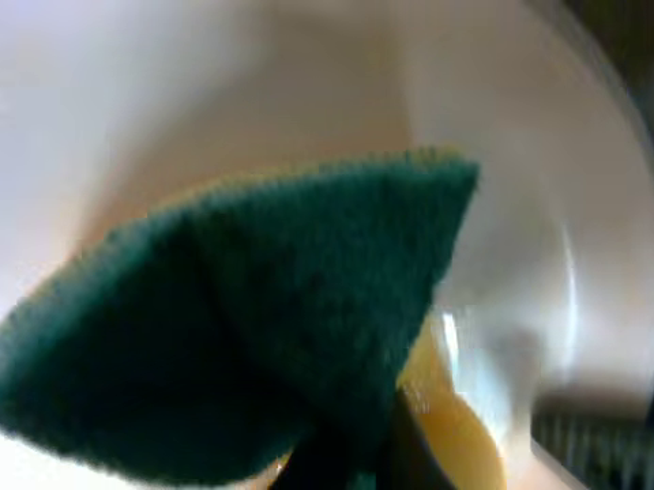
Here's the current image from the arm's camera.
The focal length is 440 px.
(1) How far is the green sponge at (243, 300) from where the picture was taken? Round it.
Solution: about 8 centimeters
(2) Please tell me the depth of point (510, 428) as seen from the camera. Round it.
Solution: about 13 centimeters
(3) Check: point (395, 415) nearer than 20 centimeters to camera?
Solution: yes
(4) What's the distance from my viewpoint to point (592, 361)? Round it.
Solution: about 13 centimeters
